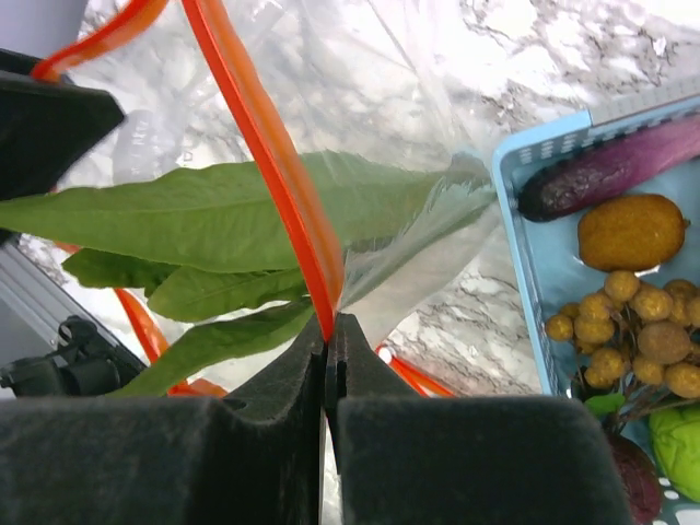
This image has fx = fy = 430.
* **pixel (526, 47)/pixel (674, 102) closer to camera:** pixel (674, 102)
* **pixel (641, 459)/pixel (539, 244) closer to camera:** pixel (641, 459)
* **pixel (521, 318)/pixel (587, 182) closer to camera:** pixel (587, 182)
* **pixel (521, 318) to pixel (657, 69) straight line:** 8.6 inches
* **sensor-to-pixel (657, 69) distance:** 12.6 inches
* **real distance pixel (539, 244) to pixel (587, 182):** 2.7 inches
